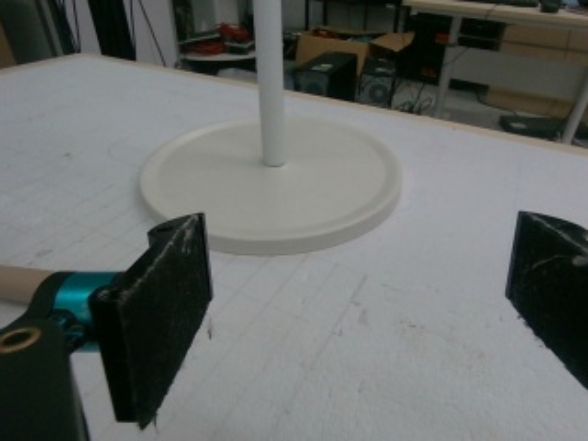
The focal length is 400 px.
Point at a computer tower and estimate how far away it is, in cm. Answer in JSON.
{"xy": [379, 74], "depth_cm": 178.3}
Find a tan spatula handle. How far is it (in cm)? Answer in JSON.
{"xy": [0, 280], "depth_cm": 20.4}
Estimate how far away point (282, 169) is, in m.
0.32
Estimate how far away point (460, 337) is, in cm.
20.4
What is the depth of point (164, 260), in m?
0.08
